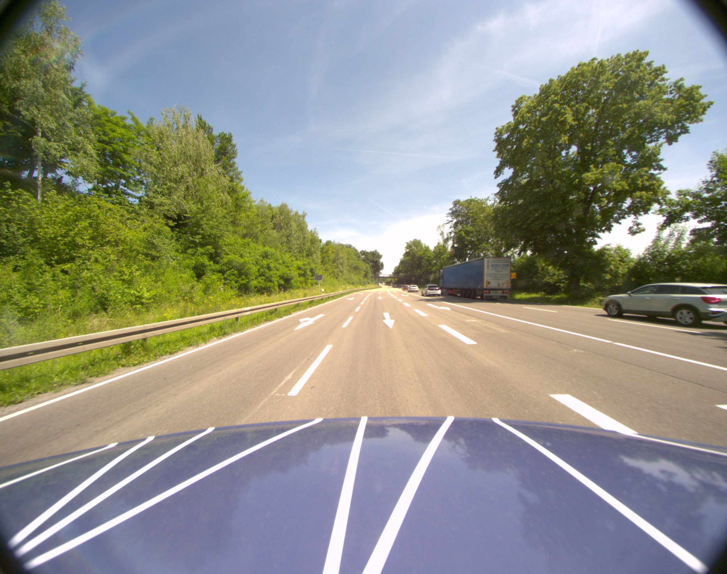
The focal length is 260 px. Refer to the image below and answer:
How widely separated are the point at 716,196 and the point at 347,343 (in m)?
22.1

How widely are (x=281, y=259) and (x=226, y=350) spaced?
21644 millimetres

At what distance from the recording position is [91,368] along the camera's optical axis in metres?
5.02

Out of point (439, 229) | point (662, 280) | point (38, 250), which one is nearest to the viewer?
point (38, 250)

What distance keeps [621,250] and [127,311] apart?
35535mm

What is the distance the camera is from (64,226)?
10.5 meters

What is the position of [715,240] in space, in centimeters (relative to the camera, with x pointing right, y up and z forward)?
(2168, 308, 1577)

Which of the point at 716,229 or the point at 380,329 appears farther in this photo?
the point at 716,229

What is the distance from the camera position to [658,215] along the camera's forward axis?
57.4 ft

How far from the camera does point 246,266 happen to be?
19.2 meters

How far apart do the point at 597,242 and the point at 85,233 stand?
105 ft

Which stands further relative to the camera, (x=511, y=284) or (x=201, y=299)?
(x=511, y=284)

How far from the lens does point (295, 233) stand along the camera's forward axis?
43.7 meters

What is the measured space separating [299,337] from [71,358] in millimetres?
5157

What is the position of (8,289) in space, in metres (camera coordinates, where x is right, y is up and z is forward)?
(-9.68, 0.02, 6.93)

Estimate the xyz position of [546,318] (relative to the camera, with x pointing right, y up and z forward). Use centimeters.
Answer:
(836, -131, 1172)

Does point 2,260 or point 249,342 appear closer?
point 249,342

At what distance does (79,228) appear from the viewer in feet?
41.1

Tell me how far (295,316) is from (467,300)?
16.9 m

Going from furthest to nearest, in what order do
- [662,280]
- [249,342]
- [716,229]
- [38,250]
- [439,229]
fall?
[439,229] → [662,280] → [716,229] → [38,250] → [249,342]

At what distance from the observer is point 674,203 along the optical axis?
16.8 m

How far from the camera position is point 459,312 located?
1460cm

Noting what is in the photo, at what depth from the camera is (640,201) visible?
1709 cm
